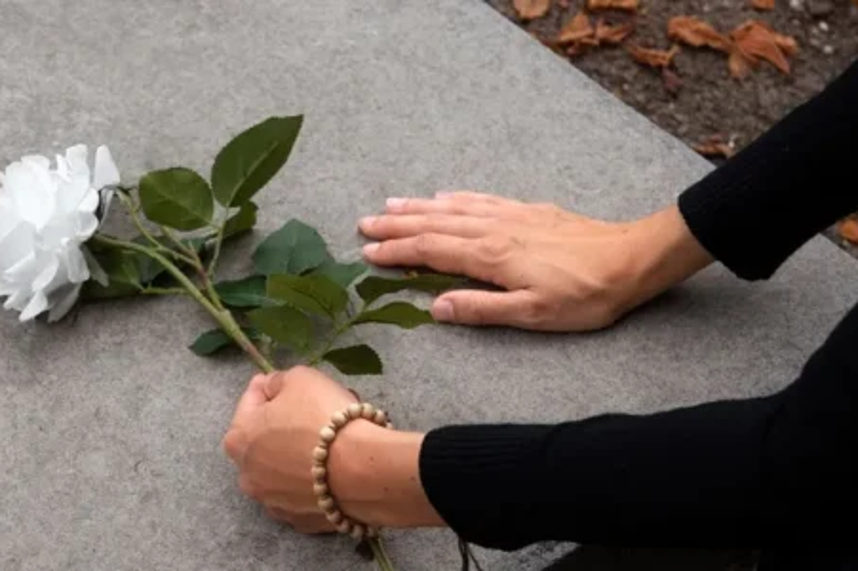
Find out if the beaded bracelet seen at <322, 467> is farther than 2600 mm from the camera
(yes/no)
No.
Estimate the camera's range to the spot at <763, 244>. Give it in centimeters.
128.3
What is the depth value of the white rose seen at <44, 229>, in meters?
1.270
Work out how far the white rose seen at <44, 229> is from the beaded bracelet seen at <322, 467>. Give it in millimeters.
202
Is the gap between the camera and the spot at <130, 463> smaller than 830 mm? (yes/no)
No.
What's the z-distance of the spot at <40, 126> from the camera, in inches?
57.5
